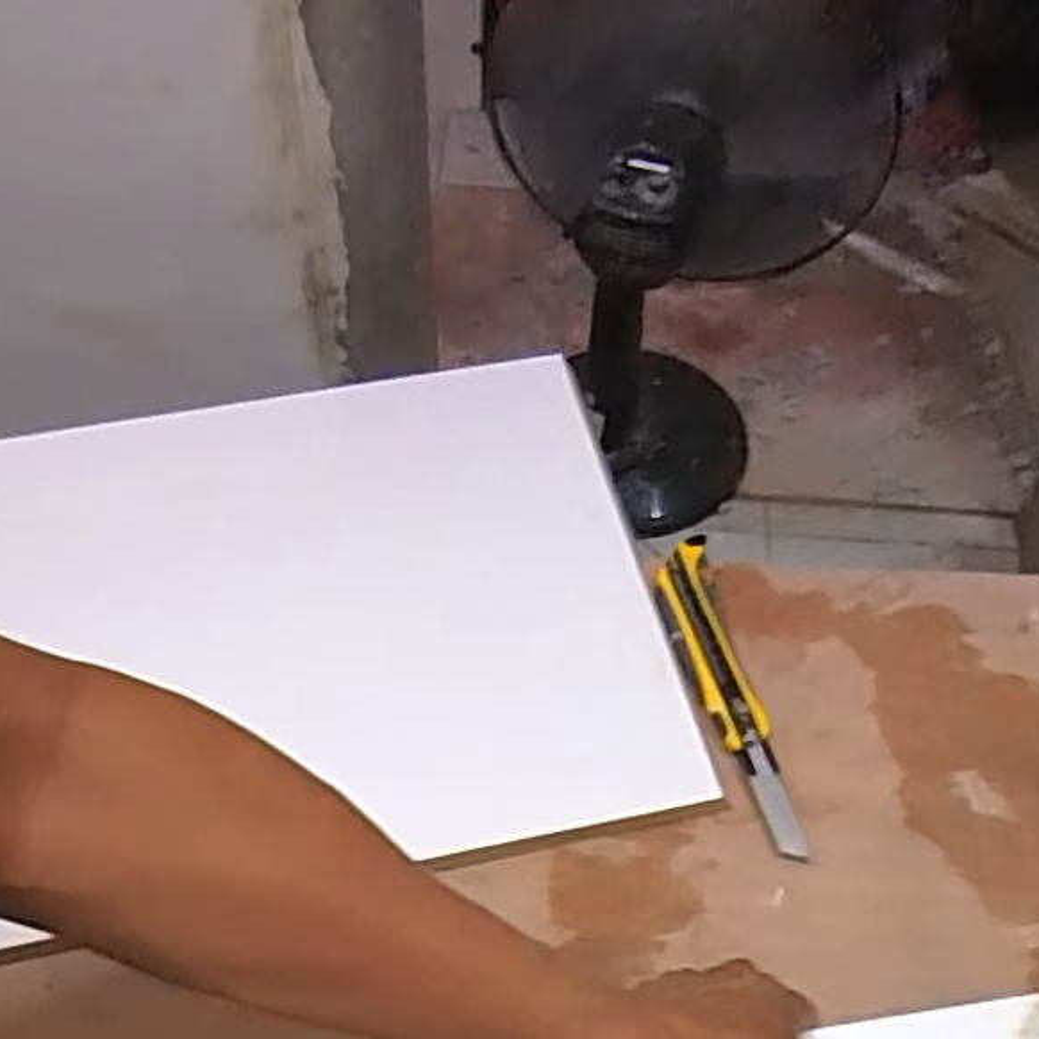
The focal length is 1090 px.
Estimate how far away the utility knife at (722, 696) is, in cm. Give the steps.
Opposite edges: (677, 541), (783, 857)
Physical size across the line of sight ~ 20.2 cm
Size in the image = sqrt((783 - 677)**2 + (857 - 541)**2) = 333 px
Distance from the camera = focal length * physical size / size in the image = 1090 * 20.2 / 333 = 66.1 cm
